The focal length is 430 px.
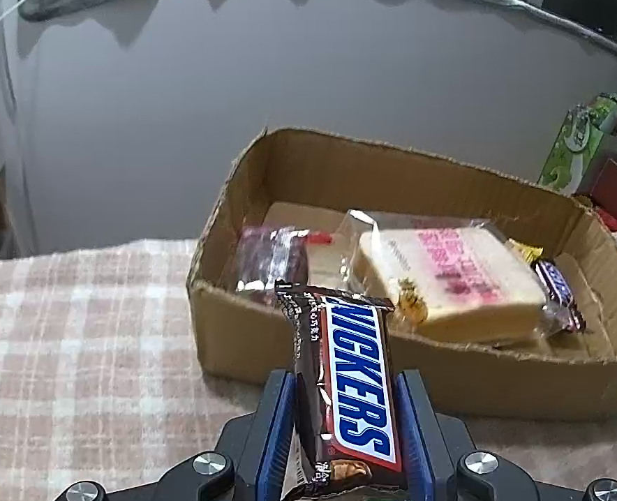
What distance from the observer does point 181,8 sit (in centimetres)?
52.1

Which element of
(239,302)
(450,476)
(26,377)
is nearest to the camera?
(450,476)

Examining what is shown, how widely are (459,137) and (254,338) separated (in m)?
0.74

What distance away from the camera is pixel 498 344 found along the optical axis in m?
0.23

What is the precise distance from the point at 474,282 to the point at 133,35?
56.2cm

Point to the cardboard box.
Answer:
[429, 370]

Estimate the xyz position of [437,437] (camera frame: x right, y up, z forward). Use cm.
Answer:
(2.8, -4.1, 8.4)

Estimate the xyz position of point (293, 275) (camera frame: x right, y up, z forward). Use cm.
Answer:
(-0.8, -1.3, 22.1)

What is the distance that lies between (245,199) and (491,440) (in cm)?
20.3

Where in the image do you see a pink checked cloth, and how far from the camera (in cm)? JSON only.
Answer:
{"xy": [5, 365], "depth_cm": 18.9}

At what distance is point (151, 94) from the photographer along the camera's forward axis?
1.939 feet

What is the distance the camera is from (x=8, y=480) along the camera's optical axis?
0.471ft

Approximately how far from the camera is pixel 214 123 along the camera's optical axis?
650mm

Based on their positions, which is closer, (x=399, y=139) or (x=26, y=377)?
(x=26, y=377)

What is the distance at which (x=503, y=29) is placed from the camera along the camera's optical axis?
2.135 feet

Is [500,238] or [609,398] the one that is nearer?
[609,398]

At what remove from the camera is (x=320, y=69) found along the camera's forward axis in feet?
2.09

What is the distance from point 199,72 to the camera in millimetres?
592

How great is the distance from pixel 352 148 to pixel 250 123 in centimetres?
41.0
